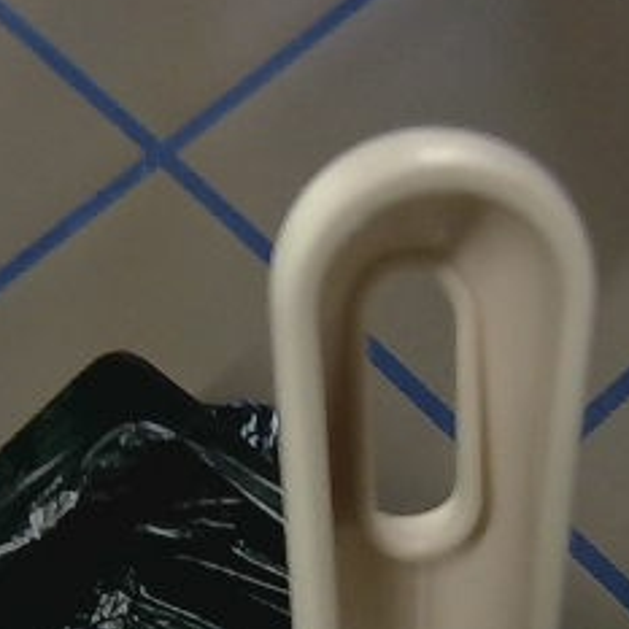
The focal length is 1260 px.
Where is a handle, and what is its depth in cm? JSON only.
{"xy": [425, 611], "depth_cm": 15.4}
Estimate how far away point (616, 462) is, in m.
0.542
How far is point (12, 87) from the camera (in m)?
0.624
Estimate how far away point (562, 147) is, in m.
0.597
